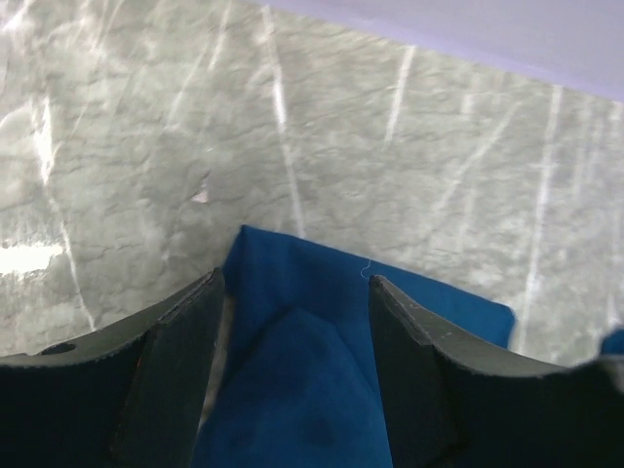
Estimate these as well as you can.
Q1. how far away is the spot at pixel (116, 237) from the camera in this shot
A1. about 154 millimetres

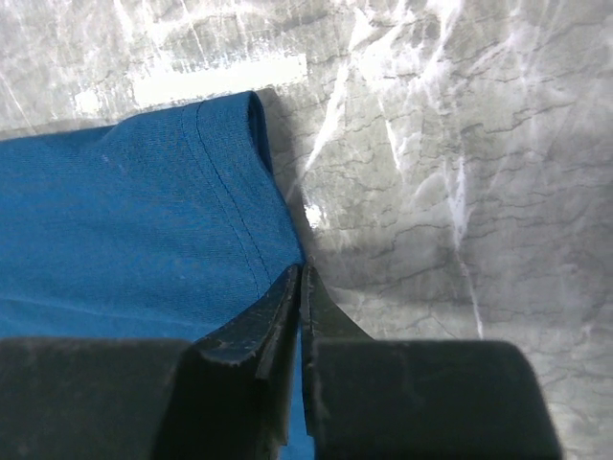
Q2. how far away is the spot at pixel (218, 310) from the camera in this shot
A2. about 169 millimetres

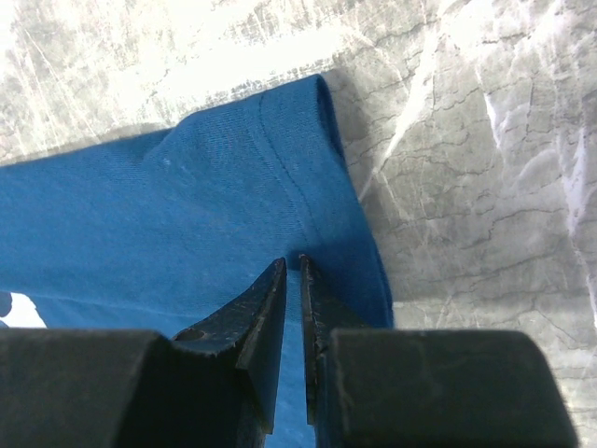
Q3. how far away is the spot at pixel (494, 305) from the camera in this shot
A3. about 130 millimetres

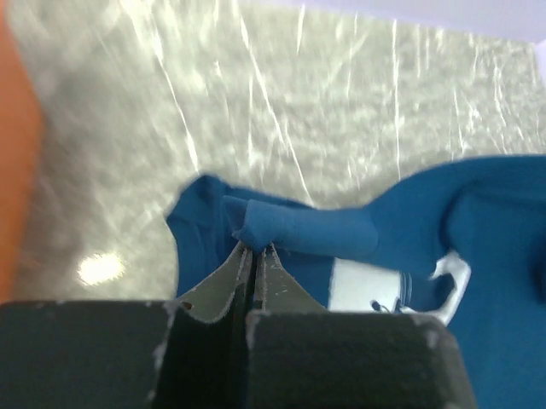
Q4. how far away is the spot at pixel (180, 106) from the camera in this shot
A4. about 332 millimetres

